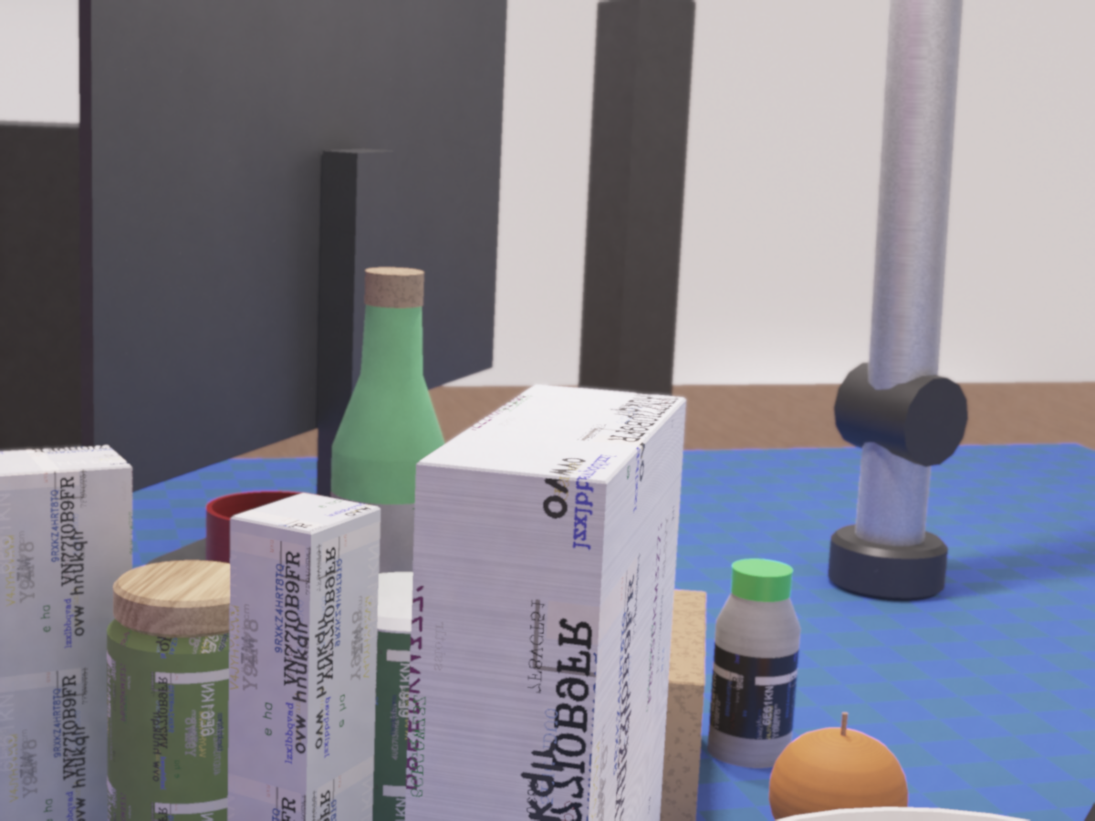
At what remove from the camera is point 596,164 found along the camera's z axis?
12.117ft

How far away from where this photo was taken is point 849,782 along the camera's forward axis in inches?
28.09

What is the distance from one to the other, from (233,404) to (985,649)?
48.4cm

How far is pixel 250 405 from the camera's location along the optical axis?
1.031m

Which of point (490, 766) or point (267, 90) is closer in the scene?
point (490, 766)

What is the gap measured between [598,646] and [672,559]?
135 mm

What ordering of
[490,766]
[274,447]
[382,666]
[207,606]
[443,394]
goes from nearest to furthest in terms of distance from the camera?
1. [490,766]
2. [207,606]
3. [382,666]
4. [274,447]
5. [443,394]

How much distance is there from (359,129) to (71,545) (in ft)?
1.614

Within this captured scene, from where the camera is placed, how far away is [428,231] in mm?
1234

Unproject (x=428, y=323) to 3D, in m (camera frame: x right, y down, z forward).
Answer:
(-0.089, -0.065, 1.252)

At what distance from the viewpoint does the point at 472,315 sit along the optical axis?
1.325m

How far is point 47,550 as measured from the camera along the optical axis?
695 millimetres

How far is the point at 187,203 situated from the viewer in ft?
3.097

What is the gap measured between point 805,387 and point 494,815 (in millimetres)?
5187

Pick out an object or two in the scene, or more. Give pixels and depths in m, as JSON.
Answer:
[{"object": "bottle", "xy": [755, 667], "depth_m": 0.827}]

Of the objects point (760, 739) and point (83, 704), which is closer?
point (83, 704)

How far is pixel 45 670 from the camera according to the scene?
0.704 meters

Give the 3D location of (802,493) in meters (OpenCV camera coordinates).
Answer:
(0.214, 0.070, 1.410)
